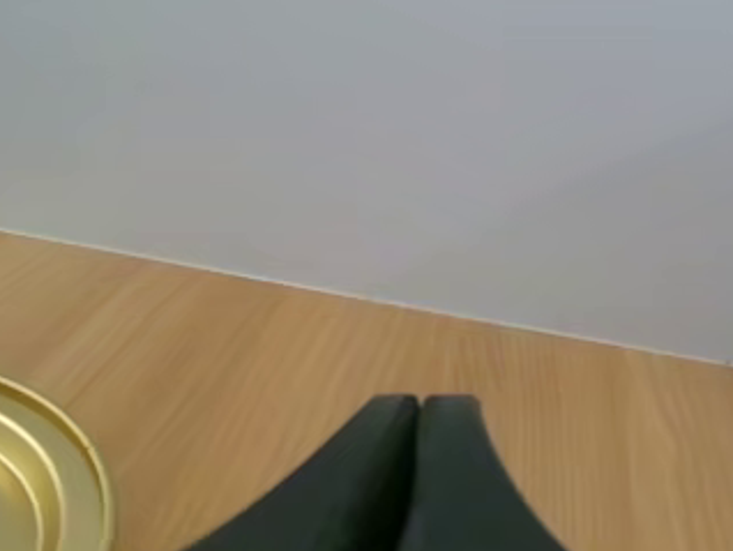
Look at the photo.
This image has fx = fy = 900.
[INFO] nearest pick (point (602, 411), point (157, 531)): point (157, 531)
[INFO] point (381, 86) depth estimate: 0.473 m
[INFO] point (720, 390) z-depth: 0.472 m
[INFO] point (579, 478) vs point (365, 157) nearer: point (579, 478)
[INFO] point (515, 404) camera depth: 0.446 m
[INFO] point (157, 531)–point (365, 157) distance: 0.223 m
